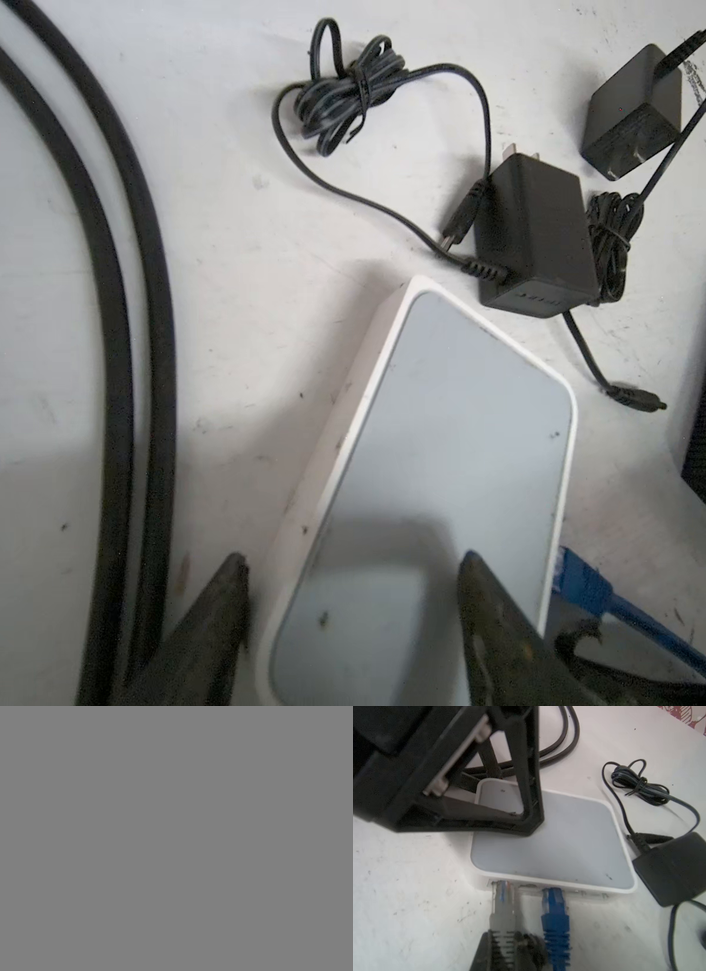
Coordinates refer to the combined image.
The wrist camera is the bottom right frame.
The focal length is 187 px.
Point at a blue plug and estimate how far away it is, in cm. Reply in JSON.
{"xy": [553, 901], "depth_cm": 10.0}
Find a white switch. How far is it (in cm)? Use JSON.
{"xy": [553, 848], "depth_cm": 11.3}
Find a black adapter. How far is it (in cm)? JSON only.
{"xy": [681, 866], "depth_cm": 12.2}
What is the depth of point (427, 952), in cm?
9.3
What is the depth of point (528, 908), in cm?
11.4
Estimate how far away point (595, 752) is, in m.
0.23
